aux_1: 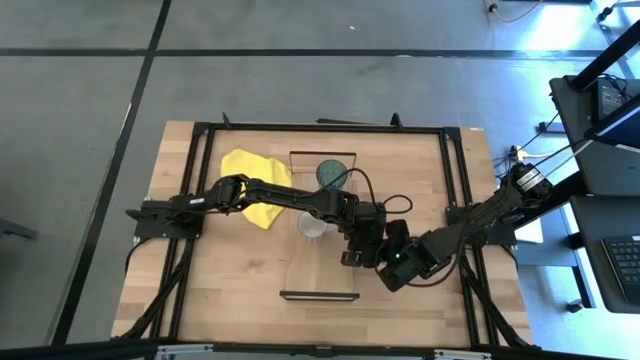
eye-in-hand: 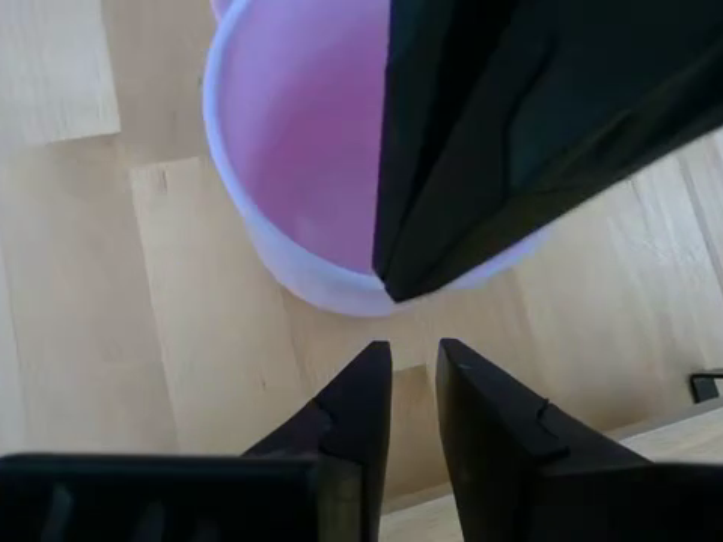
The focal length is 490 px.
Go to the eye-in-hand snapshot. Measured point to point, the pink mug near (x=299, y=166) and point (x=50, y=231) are 0.096 m apart.
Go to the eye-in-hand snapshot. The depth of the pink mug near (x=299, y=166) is 0.196 m.
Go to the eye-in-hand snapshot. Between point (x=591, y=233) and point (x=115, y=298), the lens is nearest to point (x=115, y=298).
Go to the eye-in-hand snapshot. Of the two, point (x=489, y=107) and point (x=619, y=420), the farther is point (x=619, y=420).
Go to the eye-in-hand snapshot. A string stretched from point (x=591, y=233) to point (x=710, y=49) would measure 0.184 m.
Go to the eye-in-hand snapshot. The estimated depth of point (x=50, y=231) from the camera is 0.183 m.
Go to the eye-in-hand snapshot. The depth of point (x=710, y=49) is 0.042 m.
